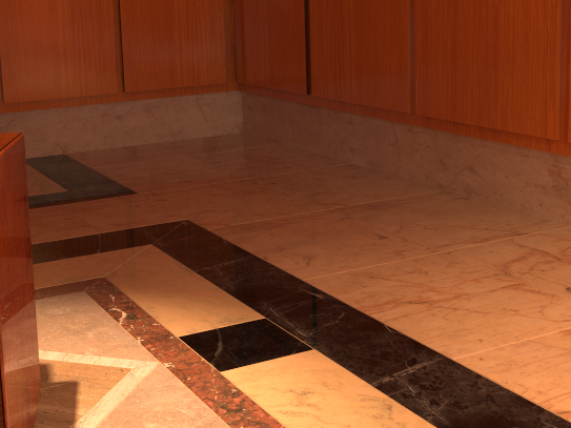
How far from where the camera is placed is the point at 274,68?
4688 millimetres

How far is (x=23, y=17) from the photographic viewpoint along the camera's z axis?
175 inches

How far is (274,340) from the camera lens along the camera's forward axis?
2.26 m

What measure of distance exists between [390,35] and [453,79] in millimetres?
425

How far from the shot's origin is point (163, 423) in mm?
1860

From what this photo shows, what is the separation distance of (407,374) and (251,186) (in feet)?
6.31

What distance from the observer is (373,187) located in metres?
3.80

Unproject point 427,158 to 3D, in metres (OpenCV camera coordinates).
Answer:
(0.57, -0.23, 3.80)

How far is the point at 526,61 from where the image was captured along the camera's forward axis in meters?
3.15

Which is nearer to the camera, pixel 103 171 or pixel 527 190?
pixel 527 190

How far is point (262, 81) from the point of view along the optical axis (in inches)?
190

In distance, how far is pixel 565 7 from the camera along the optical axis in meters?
2.99

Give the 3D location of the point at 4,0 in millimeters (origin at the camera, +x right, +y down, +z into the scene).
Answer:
(-1359, -1031, 4387)

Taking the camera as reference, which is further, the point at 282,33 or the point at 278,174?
the point at 282,33

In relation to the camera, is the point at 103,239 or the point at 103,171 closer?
the point at 103,239

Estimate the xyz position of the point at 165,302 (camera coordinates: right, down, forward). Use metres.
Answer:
(-0.32, 0.24, 2.53)

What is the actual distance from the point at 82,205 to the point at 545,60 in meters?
1.81

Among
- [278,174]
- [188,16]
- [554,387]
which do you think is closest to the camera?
[554,387]

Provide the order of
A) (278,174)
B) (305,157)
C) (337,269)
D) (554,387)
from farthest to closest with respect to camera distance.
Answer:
(305,157) > (278,174) > (337,269) > (554,387)

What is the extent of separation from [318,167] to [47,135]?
145 cm

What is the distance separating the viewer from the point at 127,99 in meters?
4.83

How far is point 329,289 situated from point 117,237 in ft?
2.99

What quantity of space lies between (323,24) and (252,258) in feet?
5.50
